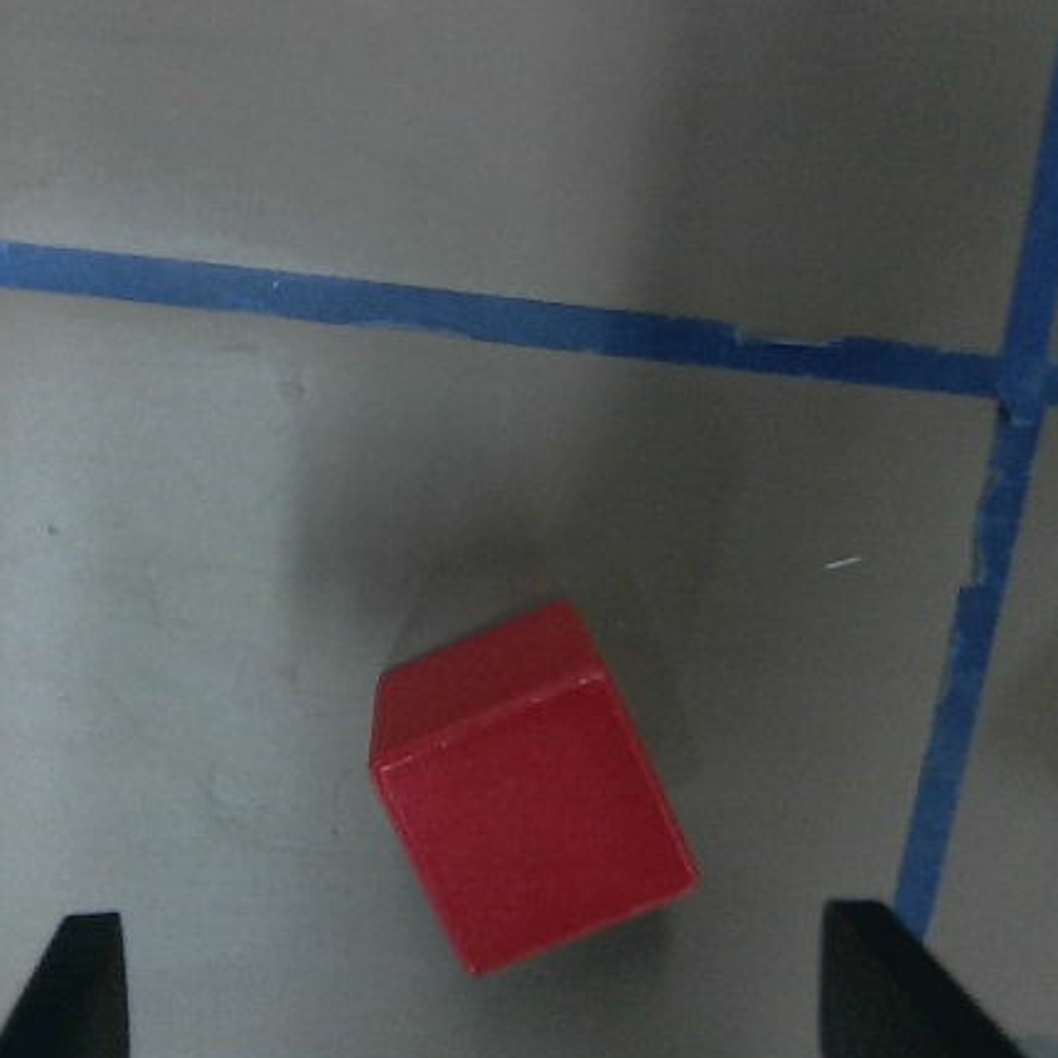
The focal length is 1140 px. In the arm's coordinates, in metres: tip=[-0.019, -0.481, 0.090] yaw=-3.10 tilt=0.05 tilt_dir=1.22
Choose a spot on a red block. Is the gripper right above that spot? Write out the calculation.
Red block: pixel (525, 800)
Going straight down, the gripper lands at: (450, 789)
Gap right in the image ≈ 0.014 m
Gap up in the image ≈ -0.003 m
Image right, in the arm's axes = (cos(yaw), sin(yaw)) = (cos(-3.10), sin(-3.10)) = (-0.999, -0.042)
Image up, in the arm's axes = (-sin(yaw), cos(yaw)) = (0.042, -0.999)
Move = gap right · image right + gap up · image up = 0.014 · (-0.999, -0.042) + (-0.003) · (0.042, -0.999) = (-0.014, 0.002) m
Target = tip + move = (-0.019, -0.481) + (-0.014, 0.002) = (-0.033, -0.479) m
Length of the move = √((-0.014)² + 0.002²) = 0.014 m
Lined up (within 0.02 m)? 0.014 < 0.02, so yes
